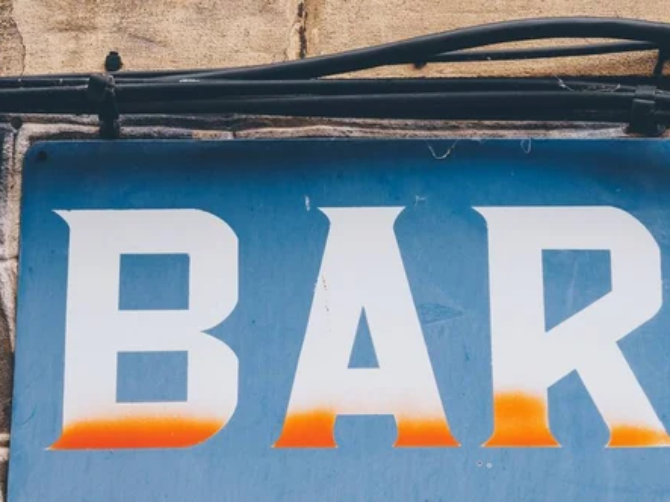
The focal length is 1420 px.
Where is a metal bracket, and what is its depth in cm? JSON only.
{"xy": [105, 105], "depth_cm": 122.9}
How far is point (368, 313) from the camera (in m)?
1.242
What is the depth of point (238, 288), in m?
1.247
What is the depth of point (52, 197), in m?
1.268
